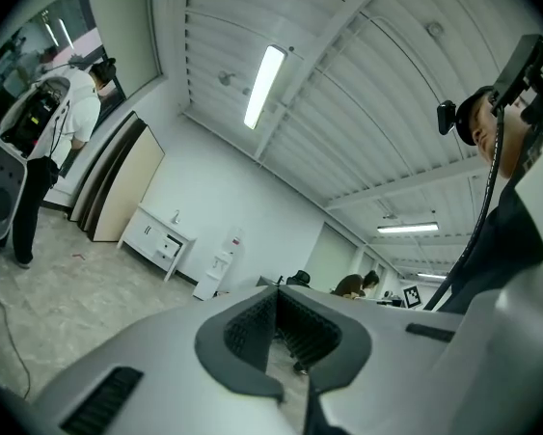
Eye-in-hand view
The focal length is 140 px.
(1) How much further away from here is the cabinet at pixel (154, 241) than the spot at pixel (385, 116)? Round it.
Solution: Along the depth axis, the cabinet at pixel (154, 241) lies beyond the spot at pixel (385, 116) by 0.8 m.
(2) Depth reading at the spot at pixel (393, 209)? Round it.
Solution: The depth of the spot at pixel (393, 209) is 2.4 m.
(3) Compare the depth of the spot at pixel (280, 260) and the spot at pixel (223, 285). Which is farther?
Solution: For the spot at pixel (280, 260) versus the spot at pixel (223, 285), the deeper object is the spot at pixel (280, 260).
(4) Is the spot at pixel (300, 225) nearer the camera than the spot at pixel (153, 145), or is it the reverse?
Solution: Measured from the camera, the closer of the spot at pixel (300, 225) and the spot at pixel (153, 145) is the spot at pixel (153, 145).
(5) Distance, the cabinet at pixel (154, 241) to the spot at pixel (300, 225)? Round it.
Solution: From the cabinet at pixel (154, 241) to the spot at pixel (300, 225) it is 2.9 m.
